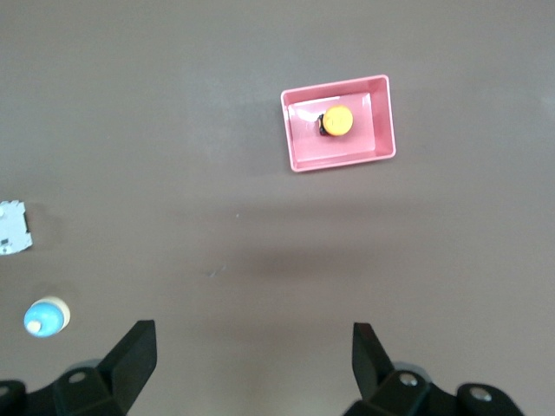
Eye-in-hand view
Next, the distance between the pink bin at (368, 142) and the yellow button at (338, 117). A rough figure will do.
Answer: 11 cm
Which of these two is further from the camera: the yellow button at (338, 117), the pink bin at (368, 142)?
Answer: the pink bin
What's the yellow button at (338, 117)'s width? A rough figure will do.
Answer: 4 cm
